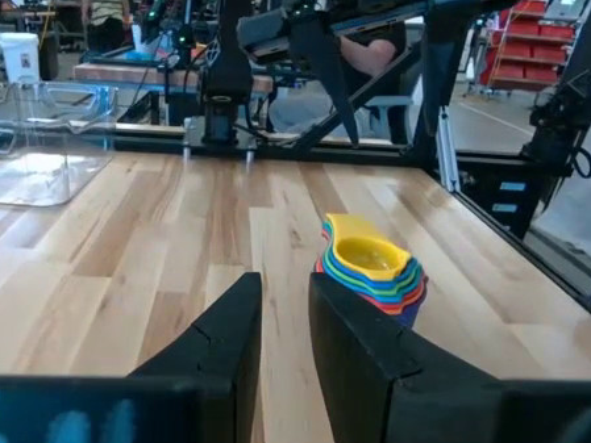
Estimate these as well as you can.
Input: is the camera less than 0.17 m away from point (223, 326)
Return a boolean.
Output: True
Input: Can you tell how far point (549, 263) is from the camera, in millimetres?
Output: The camera is 509 mm from point (549, 263).
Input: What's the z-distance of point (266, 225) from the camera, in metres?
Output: Looks like 0.516 m.
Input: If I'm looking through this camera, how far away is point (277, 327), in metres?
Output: 0.351 m or so.
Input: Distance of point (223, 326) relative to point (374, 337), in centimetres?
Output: approx 2.6 cm
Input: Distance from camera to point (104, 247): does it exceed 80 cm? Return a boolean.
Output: False
